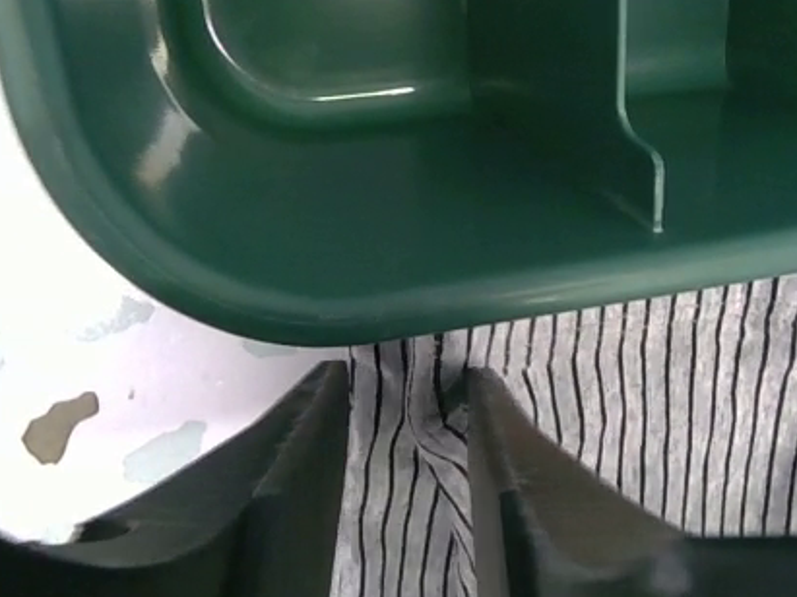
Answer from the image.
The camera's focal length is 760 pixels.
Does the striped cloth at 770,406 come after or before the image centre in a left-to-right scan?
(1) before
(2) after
(2) after
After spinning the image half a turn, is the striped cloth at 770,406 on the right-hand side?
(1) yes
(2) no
(2) no
